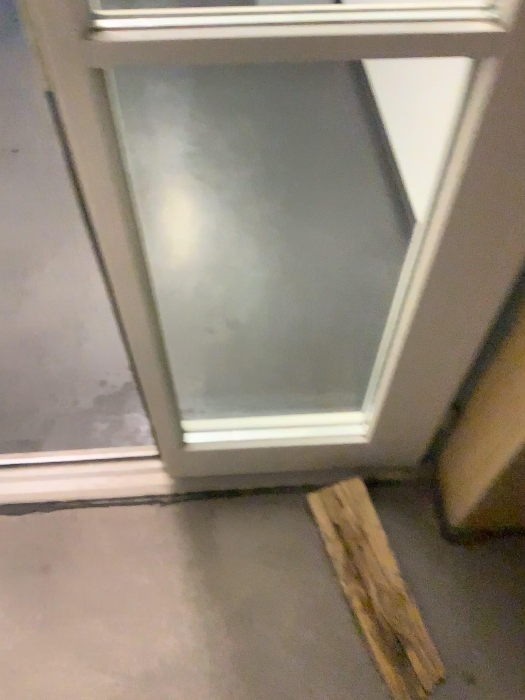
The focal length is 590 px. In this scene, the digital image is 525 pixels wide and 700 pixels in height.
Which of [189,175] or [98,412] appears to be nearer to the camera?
[98,412]

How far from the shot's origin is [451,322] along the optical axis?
0.86m

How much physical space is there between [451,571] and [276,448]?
414mm

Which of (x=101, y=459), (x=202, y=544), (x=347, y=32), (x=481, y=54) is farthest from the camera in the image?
(x=101, y=459)

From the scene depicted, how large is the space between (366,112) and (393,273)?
67cm

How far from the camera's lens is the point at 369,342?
1444 millimetres

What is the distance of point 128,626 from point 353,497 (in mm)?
483

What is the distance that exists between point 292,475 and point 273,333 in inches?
15.9

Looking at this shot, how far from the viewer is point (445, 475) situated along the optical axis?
114 cm

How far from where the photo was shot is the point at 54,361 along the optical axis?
1.48 metres

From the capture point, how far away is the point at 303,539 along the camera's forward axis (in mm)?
1176

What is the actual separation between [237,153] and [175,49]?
4.67ft

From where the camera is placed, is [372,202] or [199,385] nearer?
[199,385]

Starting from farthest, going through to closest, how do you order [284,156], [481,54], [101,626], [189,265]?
1. [284,156]
2. [189,265]
3. [101,626]
4. [481,54]

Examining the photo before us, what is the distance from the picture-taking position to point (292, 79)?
7.26ft

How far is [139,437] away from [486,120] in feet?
3.29

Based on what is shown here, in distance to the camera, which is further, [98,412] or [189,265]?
[189,265]

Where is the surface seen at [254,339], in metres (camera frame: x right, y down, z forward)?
(-0.02, -0.01, 1.48)

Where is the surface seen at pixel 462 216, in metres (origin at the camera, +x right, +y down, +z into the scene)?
(0.25, -0.16, 0.74)

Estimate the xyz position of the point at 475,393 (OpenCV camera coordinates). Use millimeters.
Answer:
(357, 85, 978)

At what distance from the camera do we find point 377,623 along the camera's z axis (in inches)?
41.8

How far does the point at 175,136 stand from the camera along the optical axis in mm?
1937

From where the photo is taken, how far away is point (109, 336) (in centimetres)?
153
